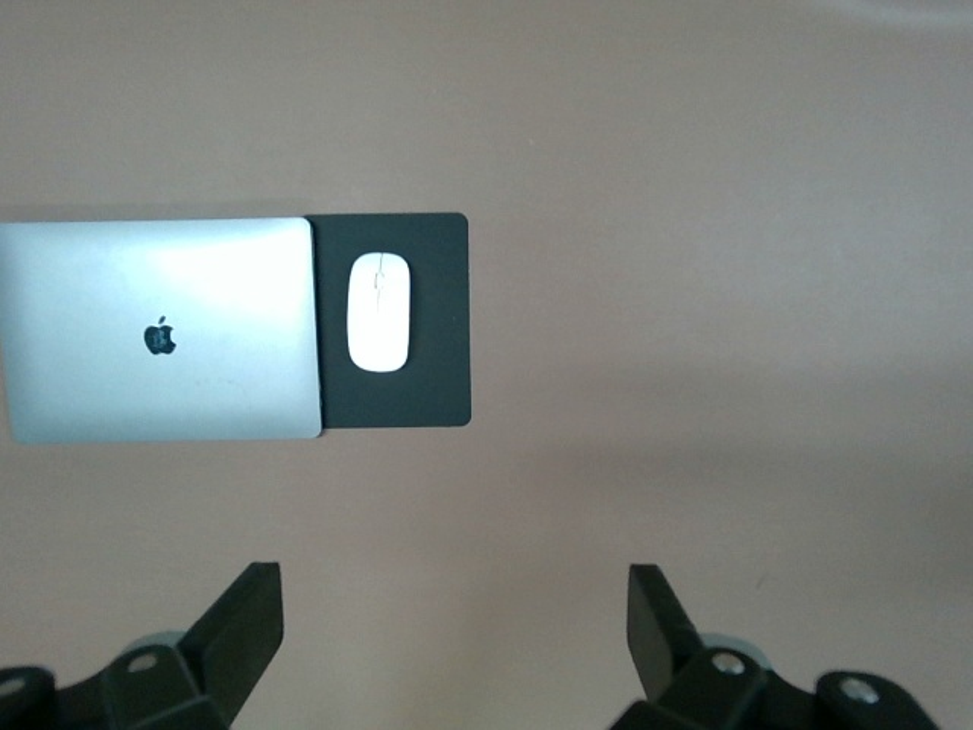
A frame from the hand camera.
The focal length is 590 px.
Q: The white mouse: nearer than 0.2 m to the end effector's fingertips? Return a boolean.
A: false
